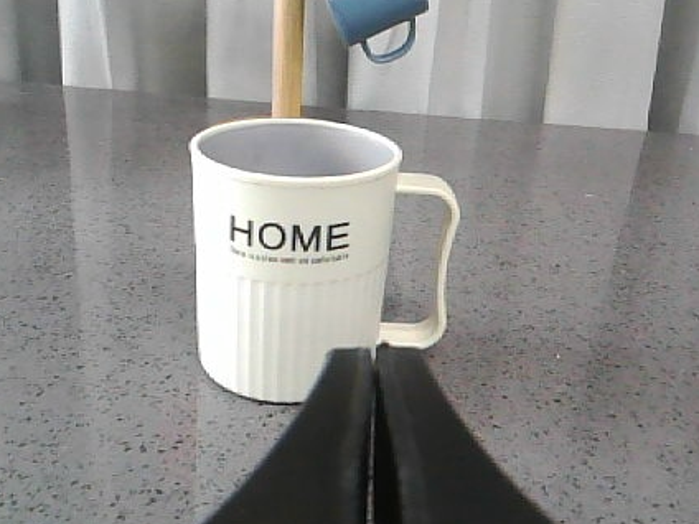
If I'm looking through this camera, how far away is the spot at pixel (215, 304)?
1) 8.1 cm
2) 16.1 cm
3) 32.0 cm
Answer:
3
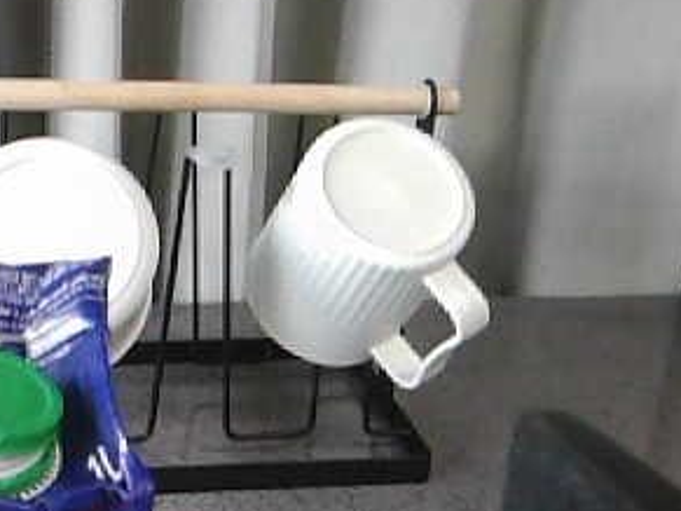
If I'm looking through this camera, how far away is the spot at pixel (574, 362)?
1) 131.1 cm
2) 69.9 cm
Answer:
2
